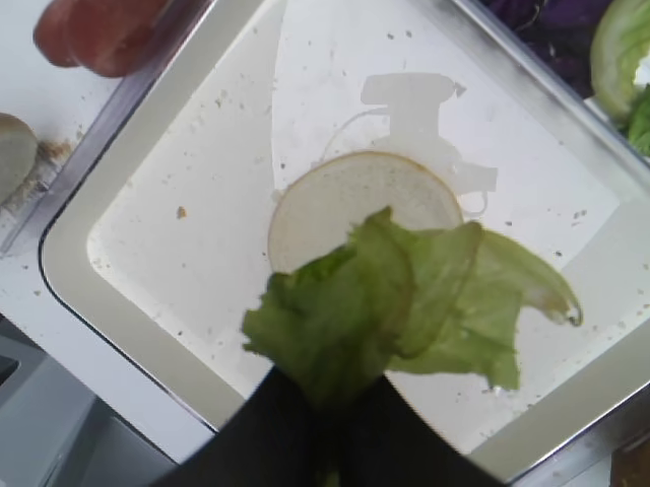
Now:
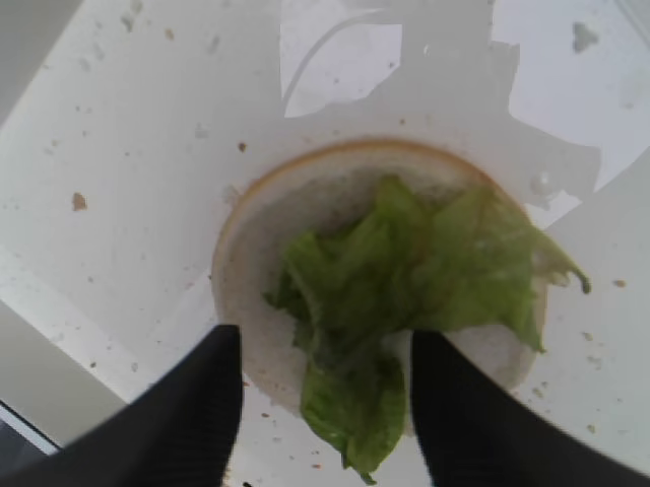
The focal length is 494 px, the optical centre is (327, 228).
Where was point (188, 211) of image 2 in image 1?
[250, 210]
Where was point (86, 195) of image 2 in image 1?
[186, 207]
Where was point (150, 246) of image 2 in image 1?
[225, 236]
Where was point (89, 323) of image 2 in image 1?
[180, 299]
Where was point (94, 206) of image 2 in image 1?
[191, 214]
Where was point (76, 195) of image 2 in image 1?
[180, 208]
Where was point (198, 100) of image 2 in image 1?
[257, 142]
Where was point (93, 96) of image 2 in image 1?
[196, 146]
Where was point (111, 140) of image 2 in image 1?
[204, 170]
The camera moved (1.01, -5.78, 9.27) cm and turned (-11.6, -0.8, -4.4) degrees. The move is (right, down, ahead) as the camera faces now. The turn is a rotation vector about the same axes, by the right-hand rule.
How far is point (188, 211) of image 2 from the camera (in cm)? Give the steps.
In image 1: (250, 210)
Lens distortion: small
Corrected for the turn = (250, 210) rotated by (11.6, 0.8, 4.4) degrees = (260, 102)
Shift in y = 102 - 211 = -109 px
Pixels from centre = 102 - 228 = -126 px
Depth = (focal length · move down - pixels from centre · move ahead) / shift = (494 · (-5.78) - (-126) · 9.27) / (-109) = (-2855.32 - (-1168.02)) / (-109) = -1687.3 / (-109) = 15.5 cm
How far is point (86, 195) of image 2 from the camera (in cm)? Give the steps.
In image 1: (186, 207)
Lens distortion: small
Corrected for the turn = (186, 207) rotated by (11.6, 0.8, 4.4) degrees = (195, 94)
Shift in x = 195 - 86 = 109 px
Pixels from centre = 195 - 327 = -132 px
Depth = (focal length · move right - pixels from centre · move ahead) / shift = (494 · 1.01 - (-132) · 9.27) / 109 = (498.94 - (-1223.64)) / 109 = 1722.58 / 109 = 15.8 cm
